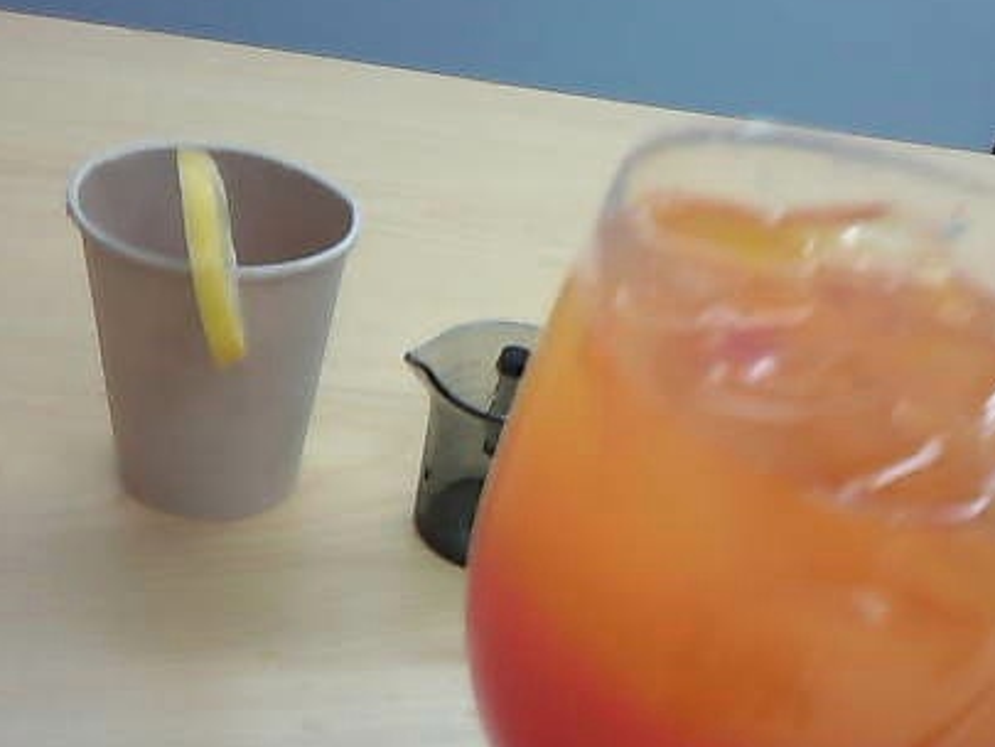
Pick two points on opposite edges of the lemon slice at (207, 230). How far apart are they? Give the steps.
Physical size ≈ 5.2 cm
Edge pixels: (197, 148), (225, 368)
Apparent size = √((225 − 197)² + (368 − 148)²) = 222 px
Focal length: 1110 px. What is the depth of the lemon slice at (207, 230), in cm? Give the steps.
Distance from the camera = focal length × physical size / apparent size = 1110 × 5.2 / 222 = 26.0 cm
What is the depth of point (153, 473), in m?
0.330
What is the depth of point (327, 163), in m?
0.559
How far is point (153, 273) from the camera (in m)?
0.278
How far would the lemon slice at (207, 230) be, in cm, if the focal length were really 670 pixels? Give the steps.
Distance from the camera = focal length × physical size / apparent size = 670 × 5.2 / 222 = 15.7 cm
